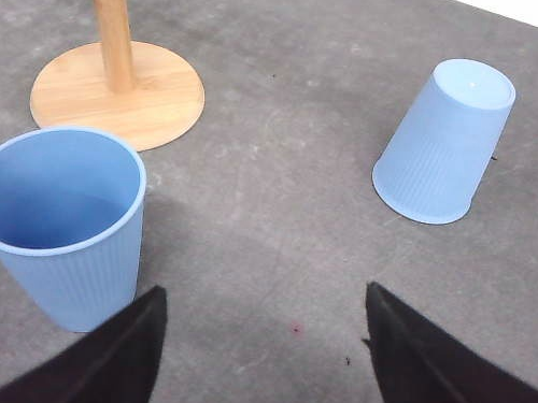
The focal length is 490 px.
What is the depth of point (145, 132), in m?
0.411
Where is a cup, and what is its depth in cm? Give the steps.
Pixel: (53, 199)
Opposite edges: (8, 141), (136, 284)
Apparent span = √((136 - 8)² + (284 - 141)²) = 192 px
True span ≈ 10.7 cm
Depth = focal length × true span / apparent span = 490 × 10.7 / 192 = 27.3 cm
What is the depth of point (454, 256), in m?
0.370
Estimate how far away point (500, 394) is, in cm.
7.6
